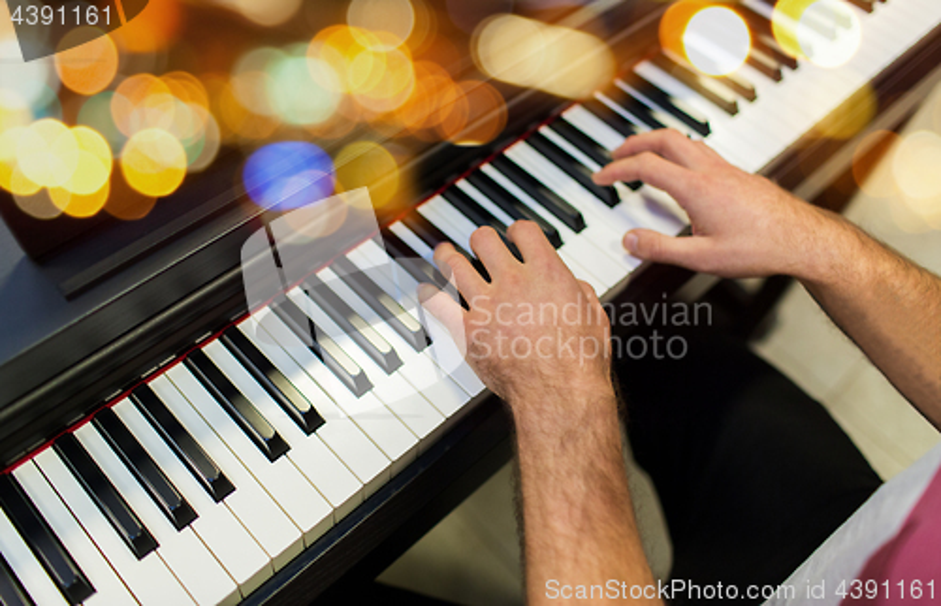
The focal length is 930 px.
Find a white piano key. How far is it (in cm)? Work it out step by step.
Location: (241, 478)
Opposite edges: (159, 377), (292, 558)
Span in the image = √((292 - 159)² + (558 - 377)²) = 225 px
Real span ≈ 13.6 cm
Distance = focal length · real span / span in the image = 930 · 13.6 / 225 = 56.2 cm
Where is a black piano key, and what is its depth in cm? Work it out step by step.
Location: (106, 495)
Opposite edges: (61, 437), (149, 552)
Span in the image = √((149 - 61)² + (552 - 437)²) = 145 px
Real span ≈ 8.6 cm
Distance = focal length · real span / span in the image = 930 · 8.6 / 145 = 55.2 cm
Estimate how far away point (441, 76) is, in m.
0.67
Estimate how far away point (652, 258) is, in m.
0.67
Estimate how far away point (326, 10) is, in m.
0.67
